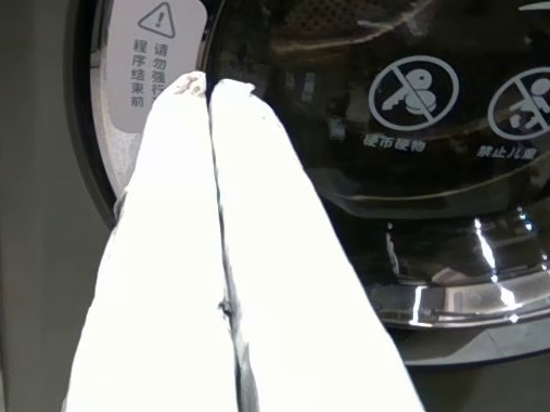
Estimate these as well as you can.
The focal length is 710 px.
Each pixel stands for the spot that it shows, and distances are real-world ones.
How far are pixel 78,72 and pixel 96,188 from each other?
8.9cm

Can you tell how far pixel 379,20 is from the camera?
41.4cm

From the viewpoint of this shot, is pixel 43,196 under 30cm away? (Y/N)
N

